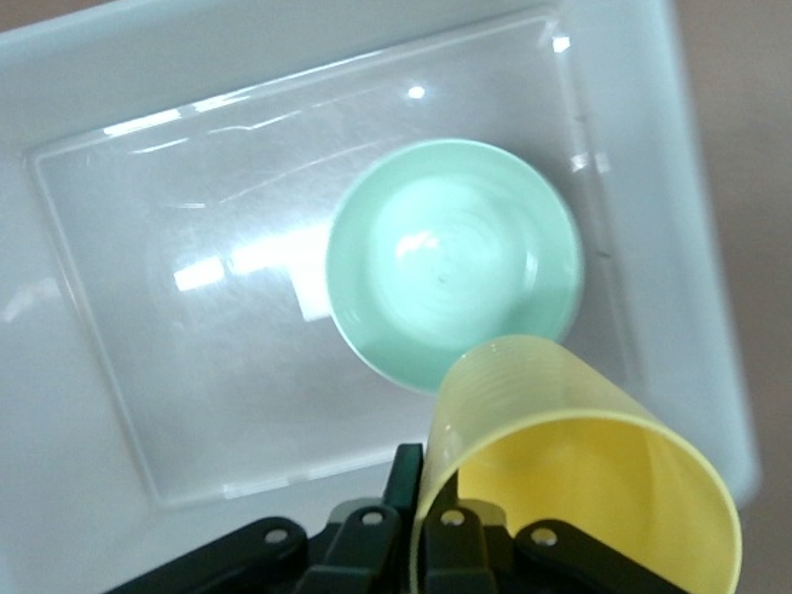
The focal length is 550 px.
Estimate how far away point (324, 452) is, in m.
0.326
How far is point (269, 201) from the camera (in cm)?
30.5
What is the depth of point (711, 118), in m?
0.298
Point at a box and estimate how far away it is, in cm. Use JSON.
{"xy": [684, 227], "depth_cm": 21.2}
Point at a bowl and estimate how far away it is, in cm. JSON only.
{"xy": [453, 262], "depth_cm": 30.9}
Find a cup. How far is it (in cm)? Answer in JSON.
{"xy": [570, 489], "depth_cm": 19.8}
